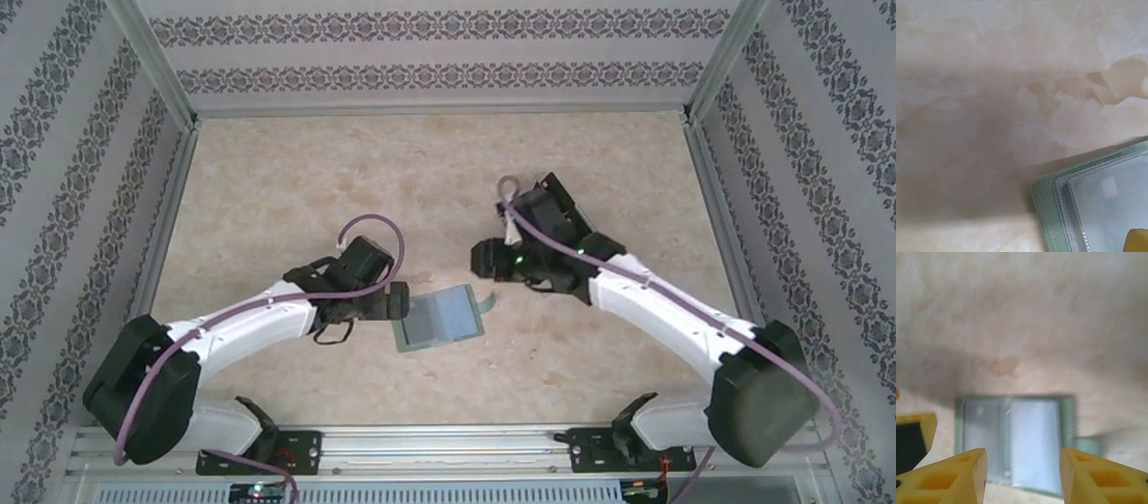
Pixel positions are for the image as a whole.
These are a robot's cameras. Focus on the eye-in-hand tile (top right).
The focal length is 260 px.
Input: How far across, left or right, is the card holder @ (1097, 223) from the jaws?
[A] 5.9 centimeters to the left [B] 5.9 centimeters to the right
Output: [B]
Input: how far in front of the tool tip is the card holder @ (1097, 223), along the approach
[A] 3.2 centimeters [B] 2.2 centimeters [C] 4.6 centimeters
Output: [C]
